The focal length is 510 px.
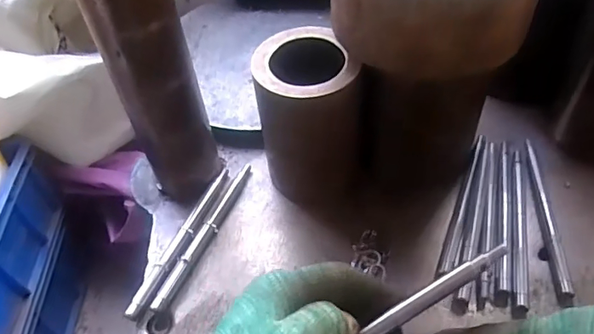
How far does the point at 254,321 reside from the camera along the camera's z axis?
0.26m

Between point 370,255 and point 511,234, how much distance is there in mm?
121

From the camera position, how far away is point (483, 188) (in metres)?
0.46

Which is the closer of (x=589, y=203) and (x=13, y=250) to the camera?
(x=589, y=203)

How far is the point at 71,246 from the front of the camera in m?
0.89

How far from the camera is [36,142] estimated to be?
2.588ft

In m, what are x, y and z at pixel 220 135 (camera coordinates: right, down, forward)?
(-0.080, -0.033, 0.534)

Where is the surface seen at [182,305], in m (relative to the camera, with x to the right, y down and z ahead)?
(-0.094, 0.114, 0.420)

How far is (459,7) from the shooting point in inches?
12.09

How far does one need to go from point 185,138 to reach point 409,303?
0.812 ft

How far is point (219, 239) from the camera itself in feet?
1.50

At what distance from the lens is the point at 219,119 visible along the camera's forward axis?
1.731ft

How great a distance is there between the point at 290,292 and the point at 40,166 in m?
0.66

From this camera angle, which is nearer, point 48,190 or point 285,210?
point 285,210

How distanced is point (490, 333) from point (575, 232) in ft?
0.66

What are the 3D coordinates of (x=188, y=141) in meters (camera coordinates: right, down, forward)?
(-0.096, -0.023, 0.454)

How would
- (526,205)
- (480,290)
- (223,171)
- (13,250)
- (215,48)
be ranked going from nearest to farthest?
1. (480,290)
2. (526,205)
3. (223,171)
4. (215,48)
5. (13,250)

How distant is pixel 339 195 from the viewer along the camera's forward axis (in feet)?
1.51

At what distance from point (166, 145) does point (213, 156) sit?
0.06 metres

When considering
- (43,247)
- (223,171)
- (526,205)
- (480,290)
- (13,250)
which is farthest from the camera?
(43,247)

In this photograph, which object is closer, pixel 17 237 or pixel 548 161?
pixel 548 161

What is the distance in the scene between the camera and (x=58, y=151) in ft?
2.69

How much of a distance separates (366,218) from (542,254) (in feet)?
0.49
